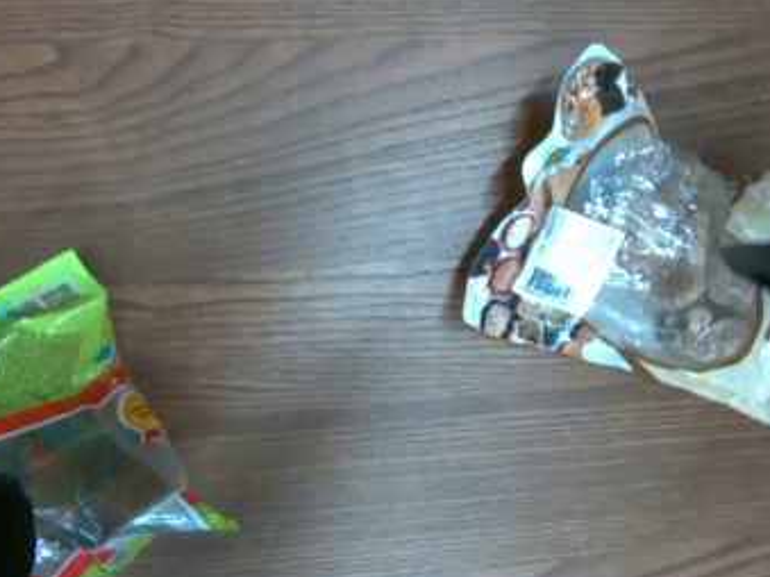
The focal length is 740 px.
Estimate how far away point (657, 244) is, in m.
0.363
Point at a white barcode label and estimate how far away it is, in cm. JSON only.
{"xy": [575, 248], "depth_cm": 36.3}
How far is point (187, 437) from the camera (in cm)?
36.8
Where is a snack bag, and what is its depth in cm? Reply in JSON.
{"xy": [10, 400], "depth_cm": 30.8}
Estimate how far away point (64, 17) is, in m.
0.368
